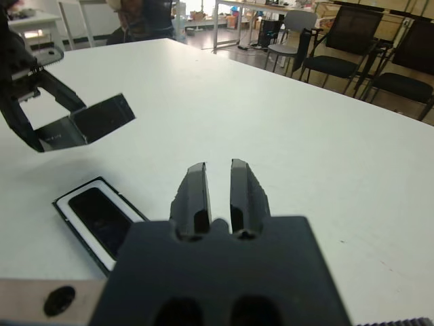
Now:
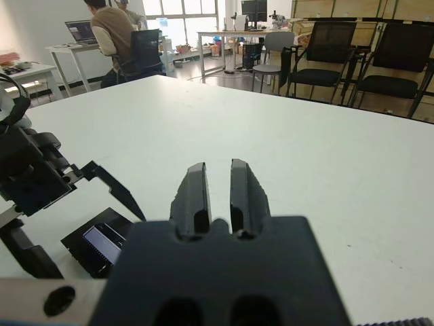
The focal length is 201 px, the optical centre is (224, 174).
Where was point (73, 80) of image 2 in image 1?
[78, 35]
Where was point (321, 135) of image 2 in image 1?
[331, 126]
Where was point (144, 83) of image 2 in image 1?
[151, 45]
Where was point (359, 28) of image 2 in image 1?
[384, 20]
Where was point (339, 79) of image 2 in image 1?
[355, 72]
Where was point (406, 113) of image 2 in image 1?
[416, 116]
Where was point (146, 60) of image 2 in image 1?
[157, 22]
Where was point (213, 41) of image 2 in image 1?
[230, 12]
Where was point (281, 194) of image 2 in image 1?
[281, 181]
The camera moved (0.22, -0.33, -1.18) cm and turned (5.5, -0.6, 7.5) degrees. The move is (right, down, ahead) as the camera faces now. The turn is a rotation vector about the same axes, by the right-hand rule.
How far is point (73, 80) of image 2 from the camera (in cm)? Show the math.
In image 1: (78, 35)
Lens distortion: small
With the camera's turn undone = (78, 35) rotated by (-5.5, 0.6, -7.5) degrees = (74, 81)
Parallax in x = 74 − 73 = 1 px, too small to triangulate
Estimated depth ≈ 305.3 cm
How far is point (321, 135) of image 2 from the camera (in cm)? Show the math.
In image 1: (331, 126)
Lens distortion: small
With the camera's turn undone = (331, 126) rotated by (-5.5, 0.6, -7.5) degrees = (326, 132)
Parallax in x = 326 − 321 = 5 px, too small to triangulate
Estimated depth ≈ 39.2 cm
